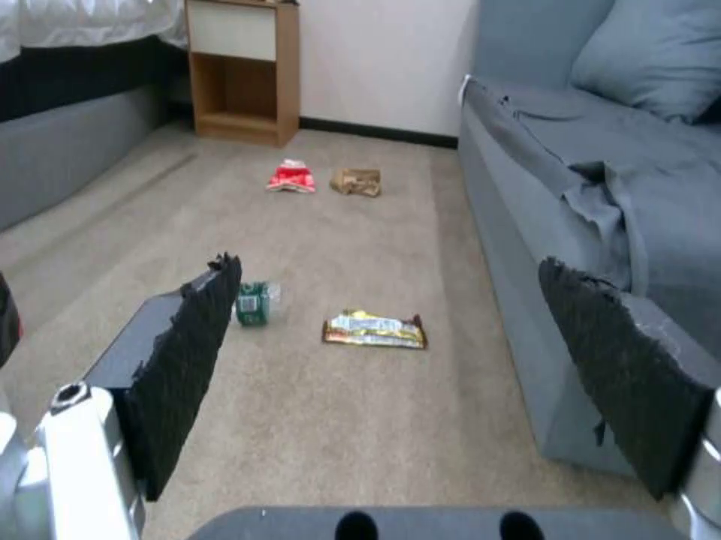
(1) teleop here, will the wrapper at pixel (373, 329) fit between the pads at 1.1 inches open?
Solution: no
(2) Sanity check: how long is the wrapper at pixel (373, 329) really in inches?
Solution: approx. 8.3 inches
